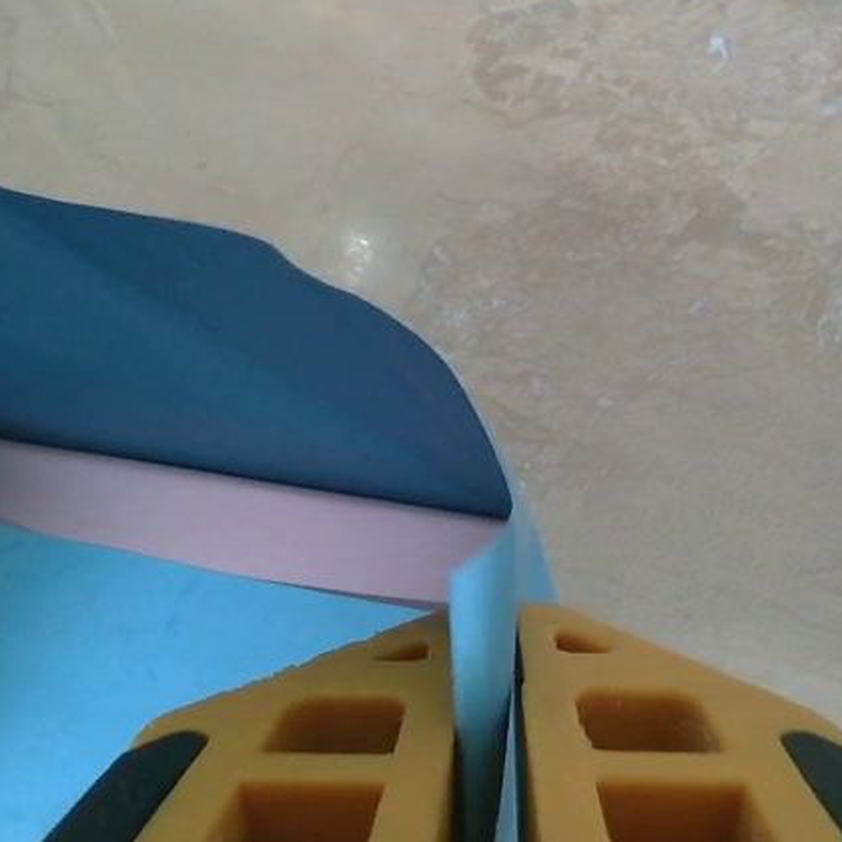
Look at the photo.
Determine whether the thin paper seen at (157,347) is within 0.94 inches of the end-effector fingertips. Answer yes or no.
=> no
